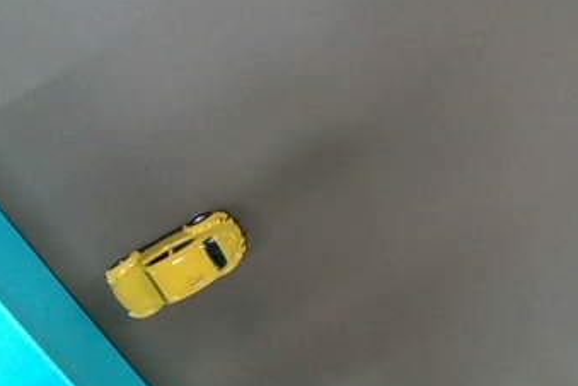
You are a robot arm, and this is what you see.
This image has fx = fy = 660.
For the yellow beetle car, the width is 0.047 m.
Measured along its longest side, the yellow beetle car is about 0.104 m.
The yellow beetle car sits 0.480 m from the camera.
